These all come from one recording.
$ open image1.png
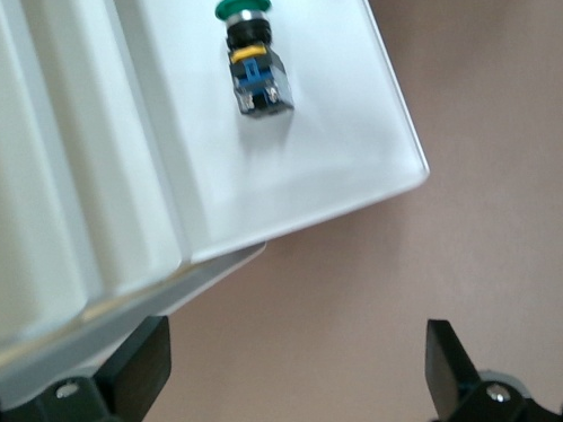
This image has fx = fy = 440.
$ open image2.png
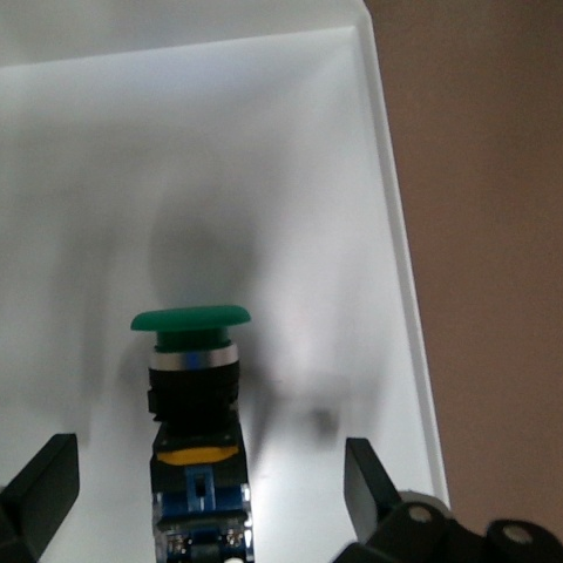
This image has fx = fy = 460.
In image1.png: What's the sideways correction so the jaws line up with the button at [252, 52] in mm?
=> 40 left
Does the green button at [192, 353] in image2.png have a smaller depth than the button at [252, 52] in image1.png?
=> yep
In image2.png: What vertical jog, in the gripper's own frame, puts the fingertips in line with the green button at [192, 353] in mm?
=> 41 up
